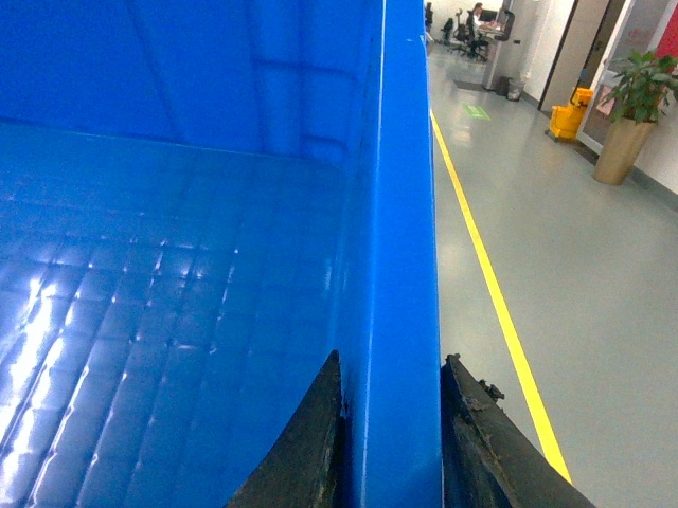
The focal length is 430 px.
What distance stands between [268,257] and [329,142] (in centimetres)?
8.9

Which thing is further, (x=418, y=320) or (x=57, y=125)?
(x=57, y=125)

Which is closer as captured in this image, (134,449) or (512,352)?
(134,449)

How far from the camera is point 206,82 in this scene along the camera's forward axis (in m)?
0.252

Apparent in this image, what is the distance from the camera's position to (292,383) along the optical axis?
0.748 feet

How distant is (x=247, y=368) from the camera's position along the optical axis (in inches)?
9.02

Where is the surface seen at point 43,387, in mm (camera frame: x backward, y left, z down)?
(-221, 157, 65)

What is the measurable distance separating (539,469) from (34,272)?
0.947 feet

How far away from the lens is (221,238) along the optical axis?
0.271 metres

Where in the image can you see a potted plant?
[625, 118]

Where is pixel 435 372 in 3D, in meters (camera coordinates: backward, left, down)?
(-0.080, -0.017, 0.021)

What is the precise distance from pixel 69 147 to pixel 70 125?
0.016 meters

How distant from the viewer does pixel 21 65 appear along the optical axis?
263mm

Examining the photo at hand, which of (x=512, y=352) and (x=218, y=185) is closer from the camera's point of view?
(x=218, y=185)

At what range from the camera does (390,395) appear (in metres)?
0.076

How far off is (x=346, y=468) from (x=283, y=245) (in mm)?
208

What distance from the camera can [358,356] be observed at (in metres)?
0.085

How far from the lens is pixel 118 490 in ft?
0.636
